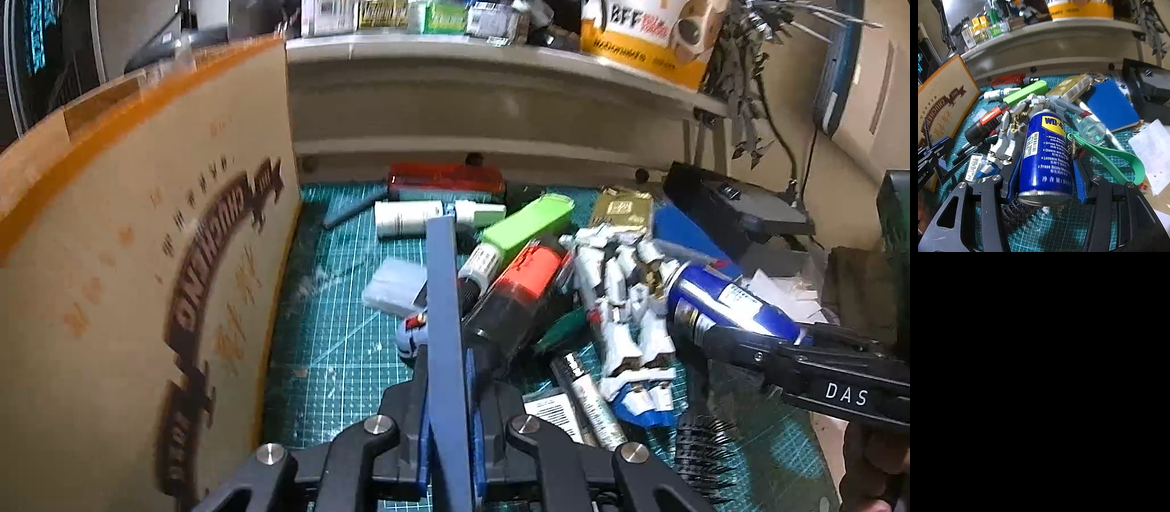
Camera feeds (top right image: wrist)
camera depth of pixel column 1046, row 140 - 10.0 centimeters
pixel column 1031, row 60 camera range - 32.2 centimeters
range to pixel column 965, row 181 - 14.0 centimeters
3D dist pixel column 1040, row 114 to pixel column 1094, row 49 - 27.8 centimeters
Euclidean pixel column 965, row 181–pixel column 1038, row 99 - 17.1 centimeters
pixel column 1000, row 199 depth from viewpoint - 6.4 centimeters
